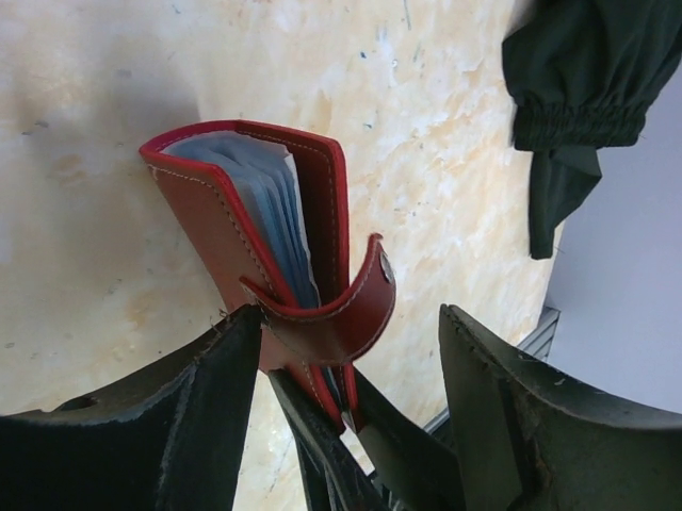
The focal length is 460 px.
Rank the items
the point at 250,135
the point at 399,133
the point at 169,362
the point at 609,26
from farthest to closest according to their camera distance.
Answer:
the point at 609,26 > the point at 399,133 > the point at 250,135 > the point at 169,362

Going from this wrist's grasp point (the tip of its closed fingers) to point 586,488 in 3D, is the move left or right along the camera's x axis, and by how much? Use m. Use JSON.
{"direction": "right", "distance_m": 0.029}

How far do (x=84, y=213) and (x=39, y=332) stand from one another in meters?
0.041

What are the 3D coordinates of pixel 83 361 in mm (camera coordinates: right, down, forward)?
(-91, 38, 163)

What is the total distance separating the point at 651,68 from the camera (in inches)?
13.16

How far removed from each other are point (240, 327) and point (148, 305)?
72 millimetres

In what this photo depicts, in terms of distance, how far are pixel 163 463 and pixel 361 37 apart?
0.653ft

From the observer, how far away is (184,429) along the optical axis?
8.1 cm

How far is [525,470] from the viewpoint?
77mm

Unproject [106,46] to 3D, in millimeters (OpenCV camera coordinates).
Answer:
(-71, -63, 138)

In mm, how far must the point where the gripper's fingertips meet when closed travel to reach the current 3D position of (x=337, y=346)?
22

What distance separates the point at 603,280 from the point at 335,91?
0.552 m

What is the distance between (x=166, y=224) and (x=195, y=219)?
0.028 metres

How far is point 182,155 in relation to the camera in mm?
143

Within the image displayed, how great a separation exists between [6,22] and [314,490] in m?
0.174

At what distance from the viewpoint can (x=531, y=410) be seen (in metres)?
0.074

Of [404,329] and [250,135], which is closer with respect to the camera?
[250,135]

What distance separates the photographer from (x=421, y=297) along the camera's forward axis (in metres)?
0.338

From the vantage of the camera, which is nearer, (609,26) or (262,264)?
(262,264)

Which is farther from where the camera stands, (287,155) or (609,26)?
(609,26)

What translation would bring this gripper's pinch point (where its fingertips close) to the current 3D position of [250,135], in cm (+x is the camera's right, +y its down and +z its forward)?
(-3.3, -6.0, 0.6)

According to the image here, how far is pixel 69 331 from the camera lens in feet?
0.514

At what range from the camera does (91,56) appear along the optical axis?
13.6 centimetres

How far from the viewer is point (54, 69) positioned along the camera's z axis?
130 mm

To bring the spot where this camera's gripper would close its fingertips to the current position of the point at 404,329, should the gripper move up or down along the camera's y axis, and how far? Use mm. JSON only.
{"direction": "down", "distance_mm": 35}

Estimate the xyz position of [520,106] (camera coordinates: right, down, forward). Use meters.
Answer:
(0.140, -0.116, 0.355)

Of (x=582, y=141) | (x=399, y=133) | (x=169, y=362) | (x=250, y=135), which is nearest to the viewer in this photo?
(x=169, y=362)
